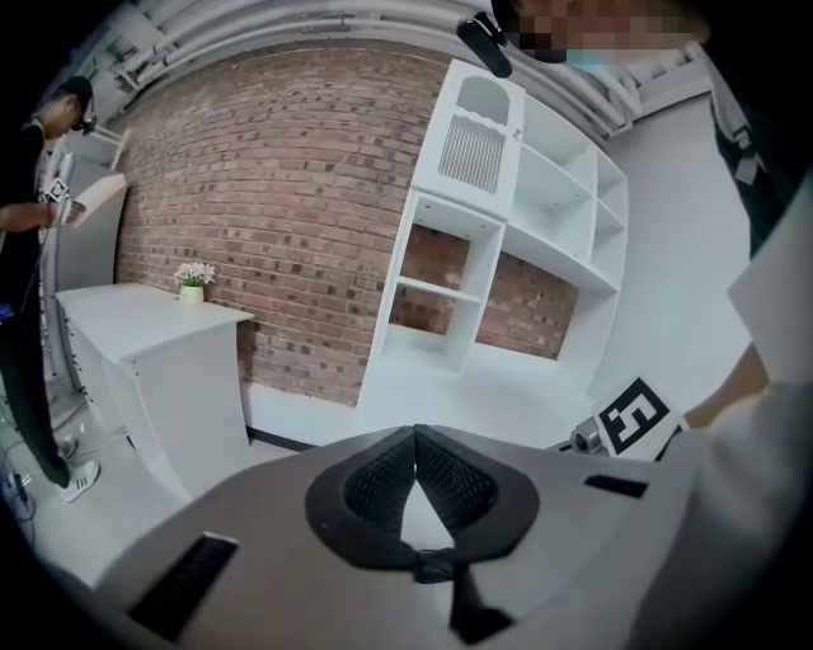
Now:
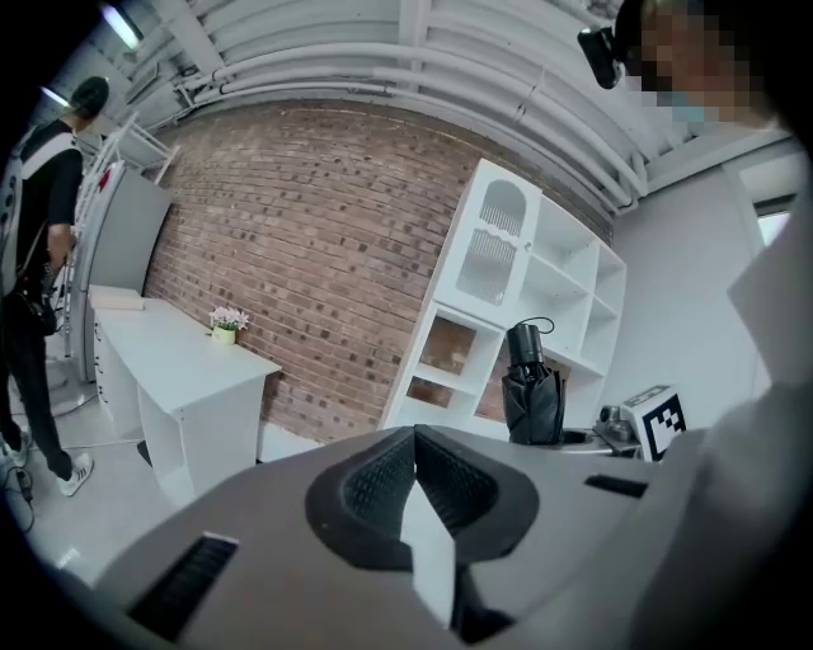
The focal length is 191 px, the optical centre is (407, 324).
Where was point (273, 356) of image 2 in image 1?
[245, 305]
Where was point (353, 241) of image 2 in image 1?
[318, 163]
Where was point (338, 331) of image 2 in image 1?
[311, 263]
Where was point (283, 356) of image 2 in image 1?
[255, 303]
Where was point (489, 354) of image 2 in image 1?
[488, 256]
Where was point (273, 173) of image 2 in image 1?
[228, 121]
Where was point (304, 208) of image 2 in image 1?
[262, 144]
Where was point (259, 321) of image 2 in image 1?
[226, 271]
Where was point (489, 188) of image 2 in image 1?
[465, 83]
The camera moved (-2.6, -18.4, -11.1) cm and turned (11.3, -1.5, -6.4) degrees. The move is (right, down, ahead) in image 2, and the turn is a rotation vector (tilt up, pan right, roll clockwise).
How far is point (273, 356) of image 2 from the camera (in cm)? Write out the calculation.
In image 1: (245, 305)
Lens distortion: too large to triangulate
Estimated depth ≈ 86.9 cm
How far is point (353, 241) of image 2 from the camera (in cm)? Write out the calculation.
In image 1: (318, 163)
Lens distortion: too large to triangulate
Estimated depth ≈ 88.4 cm
